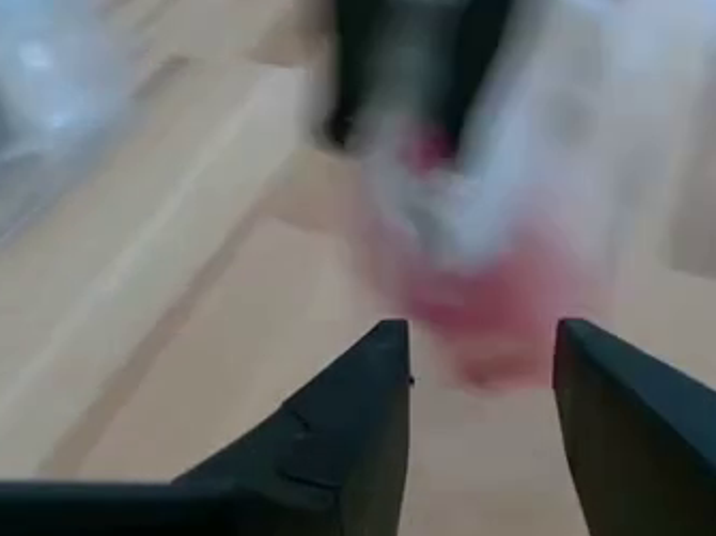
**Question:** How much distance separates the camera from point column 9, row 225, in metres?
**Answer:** Somewhere near 0.349m.

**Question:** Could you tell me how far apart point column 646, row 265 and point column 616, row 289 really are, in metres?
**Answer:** Just about 0.017m.

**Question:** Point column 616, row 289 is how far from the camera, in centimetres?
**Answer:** Around 26.6cm.

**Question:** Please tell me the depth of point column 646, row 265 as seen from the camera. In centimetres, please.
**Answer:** It's roughly 27.0cm from the lens.

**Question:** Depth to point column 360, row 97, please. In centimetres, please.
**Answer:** The camera is 8.0cm from point column 360, row 97.

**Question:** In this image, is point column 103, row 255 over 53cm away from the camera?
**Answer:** No

